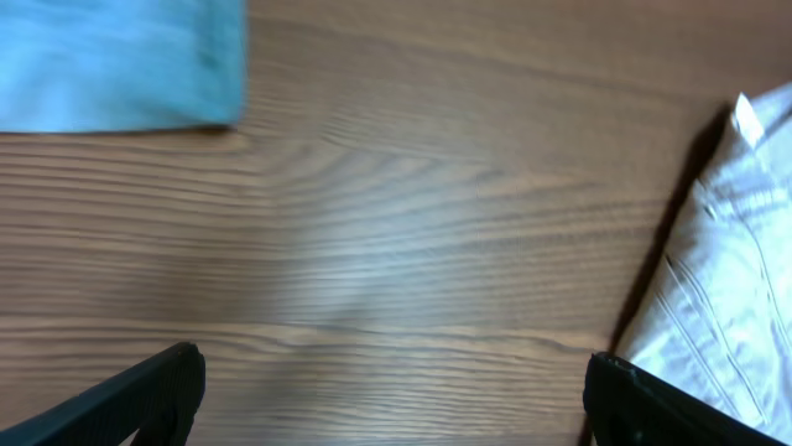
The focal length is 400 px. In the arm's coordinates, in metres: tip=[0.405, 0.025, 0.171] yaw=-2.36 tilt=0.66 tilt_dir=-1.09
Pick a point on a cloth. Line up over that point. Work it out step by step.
Cloth: pixel (116, 66)
Spot straight below the gripper: (334, 318)
Offset right in the image ≈ -0.123 m
Offset up in the image ≈ 0.132 m
Image right, in the arm's axes = (cos(yaw), sin(yaw)) = (cos(-2.36), sin(-2.36)) = (-0.710, -0.704)
Image up, in the arm's axes = (-sin(yaw), cos(yaw)) = (0.704, -0.710)
Move = offset right × image right + offset up × image up = -0.123 × (-0.710, -0.704) + 0.132 × (0.704, -0.710) = (0.180, -0.007) m
Goal = tip + move = (0.405, 0.025) + (0.180, -0.007) = (0.585, 0.018) m
Distance to move = √(0.180² + (-0.007)²) = 0.180 m
Lined up already (within 0.02 m)? 0.180 ≥ 0.02, so no
